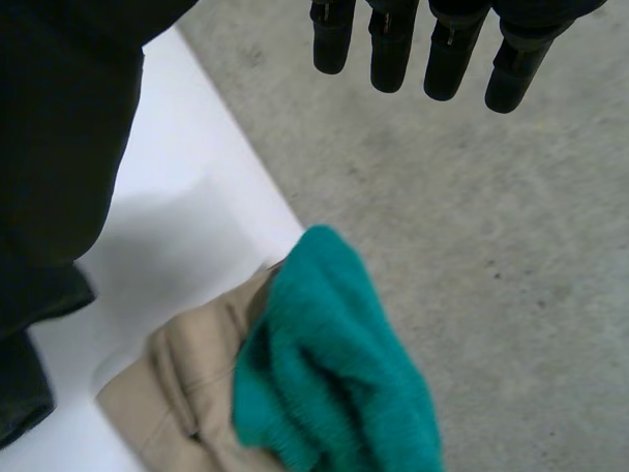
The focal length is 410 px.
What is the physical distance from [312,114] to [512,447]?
0.611 meters

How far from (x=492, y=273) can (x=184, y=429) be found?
49.6cm

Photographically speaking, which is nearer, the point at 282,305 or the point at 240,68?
the point at 282,305

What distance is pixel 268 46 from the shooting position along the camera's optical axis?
0.541m

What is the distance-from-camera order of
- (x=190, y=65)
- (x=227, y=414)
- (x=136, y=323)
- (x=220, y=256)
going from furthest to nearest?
(x=190, y=65)
(x=220, y=256)
(x=136, y=323)
(x=227, y=414)

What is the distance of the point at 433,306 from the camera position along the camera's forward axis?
0.608m

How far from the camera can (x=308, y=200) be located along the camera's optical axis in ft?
1.950

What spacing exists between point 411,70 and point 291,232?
0.852ft

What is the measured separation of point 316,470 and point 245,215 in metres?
0.286

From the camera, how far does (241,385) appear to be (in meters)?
0.207

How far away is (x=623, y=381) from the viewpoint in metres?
0.587

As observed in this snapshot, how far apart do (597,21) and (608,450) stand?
0.614 m

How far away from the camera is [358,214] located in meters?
0.587

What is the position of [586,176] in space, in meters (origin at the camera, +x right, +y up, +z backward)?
(0.347, 0.076, -0.517)

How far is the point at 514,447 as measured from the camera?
65.4 centimetres

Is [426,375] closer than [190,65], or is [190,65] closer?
[190,65]

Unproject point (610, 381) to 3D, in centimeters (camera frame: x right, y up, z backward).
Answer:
(43.4, -21.3, -59.1)

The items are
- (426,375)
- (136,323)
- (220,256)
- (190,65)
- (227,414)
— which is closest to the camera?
(227,414)

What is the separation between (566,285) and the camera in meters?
0.562

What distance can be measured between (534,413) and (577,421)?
0.207ft

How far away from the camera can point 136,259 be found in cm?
26.7

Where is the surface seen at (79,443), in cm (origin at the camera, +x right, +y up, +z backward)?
(-10.6, -9.3, -18.1)
